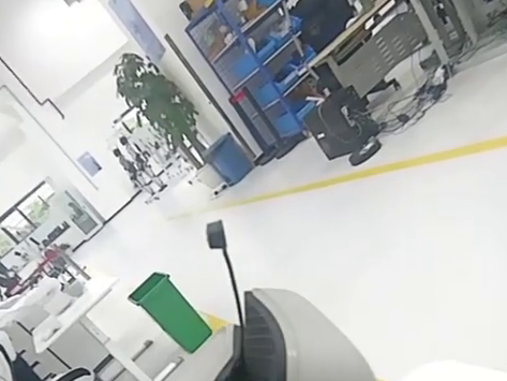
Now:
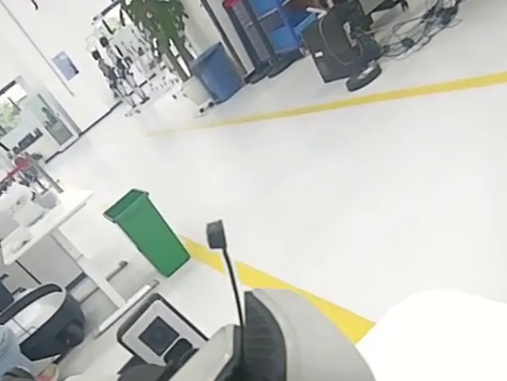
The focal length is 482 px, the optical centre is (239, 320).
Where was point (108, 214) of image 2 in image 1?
[133, 297]
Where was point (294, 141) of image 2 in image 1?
[304, 214]
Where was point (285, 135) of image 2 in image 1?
[296, 209]
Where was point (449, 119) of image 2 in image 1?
[450, 184]
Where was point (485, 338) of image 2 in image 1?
out of view
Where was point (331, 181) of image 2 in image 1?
[343, 250]
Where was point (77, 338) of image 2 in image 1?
out of view
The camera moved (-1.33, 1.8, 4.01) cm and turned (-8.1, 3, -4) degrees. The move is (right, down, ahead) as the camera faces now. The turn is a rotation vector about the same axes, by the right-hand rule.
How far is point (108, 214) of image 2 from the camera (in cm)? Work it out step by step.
In image 1: (133, 297)
Lens distortion: small
With the camera's turn undone = (133, 297) rotated by (8.1, -3, 4) degrees = (108, 219)
Parallax in y = 219 - 214 = 5 px, too small to triangulate
Depth ≈ 265.7 cm
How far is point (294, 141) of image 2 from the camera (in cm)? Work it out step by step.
In image 1: (304, 214)
Lens distortion: small
With the camera's turn undone = (304, 214) rotated by (8.1, -3, 4) degrees = (291, 145)
Parallax in y = 145 - 141 = 4 px, too small to triangulate
Depth ≈ 325.2 cm
